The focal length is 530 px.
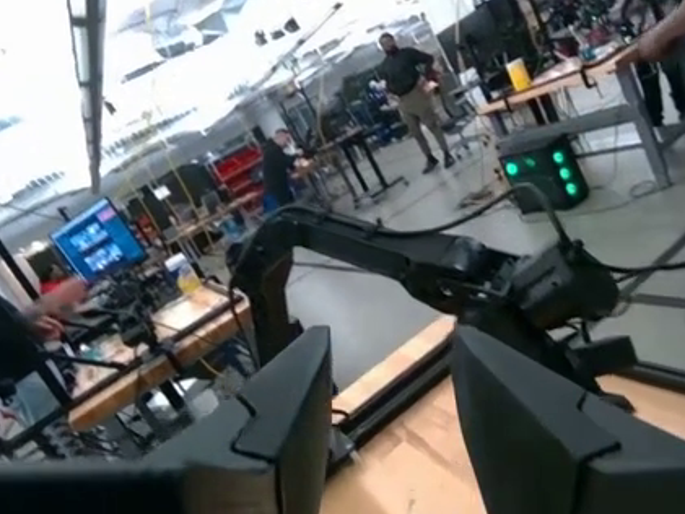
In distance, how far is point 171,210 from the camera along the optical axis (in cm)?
519.5

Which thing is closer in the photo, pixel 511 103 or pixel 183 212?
pixel 511 103

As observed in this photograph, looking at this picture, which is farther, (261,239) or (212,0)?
(212,0)

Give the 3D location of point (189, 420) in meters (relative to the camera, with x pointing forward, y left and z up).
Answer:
(2.995, 0.866, -0.925)

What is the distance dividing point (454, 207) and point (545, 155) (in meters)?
1.189

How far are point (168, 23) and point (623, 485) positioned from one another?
5.850 meters

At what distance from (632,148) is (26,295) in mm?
3582

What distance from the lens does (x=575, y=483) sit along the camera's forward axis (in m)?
0.062

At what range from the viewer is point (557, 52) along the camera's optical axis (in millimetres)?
3615

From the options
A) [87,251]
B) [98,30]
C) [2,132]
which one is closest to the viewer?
[98,30]

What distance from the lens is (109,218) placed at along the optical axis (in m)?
3.256

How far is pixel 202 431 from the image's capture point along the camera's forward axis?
6.3 cm

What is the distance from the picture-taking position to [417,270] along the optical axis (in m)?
0.533

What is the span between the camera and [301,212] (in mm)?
612

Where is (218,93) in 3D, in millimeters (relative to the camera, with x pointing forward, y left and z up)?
(5400, 1258, 1665)

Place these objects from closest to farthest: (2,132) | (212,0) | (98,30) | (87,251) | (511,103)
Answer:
(98,30) < (87,251) < (511,103) < (2,132) < (212,0)

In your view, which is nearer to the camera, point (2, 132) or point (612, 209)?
point (612, 209)

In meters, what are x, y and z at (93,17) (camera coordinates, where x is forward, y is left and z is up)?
(2.773, 1.304, 1.257)

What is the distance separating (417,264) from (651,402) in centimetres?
34.1

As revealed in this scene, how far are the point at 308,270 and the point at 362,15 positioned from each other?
2.656m

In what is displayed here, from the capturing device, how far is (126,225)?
128.78 inches

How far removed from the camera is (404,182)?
584.0 cm

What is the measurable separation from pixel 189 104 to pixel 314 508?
567.1cm
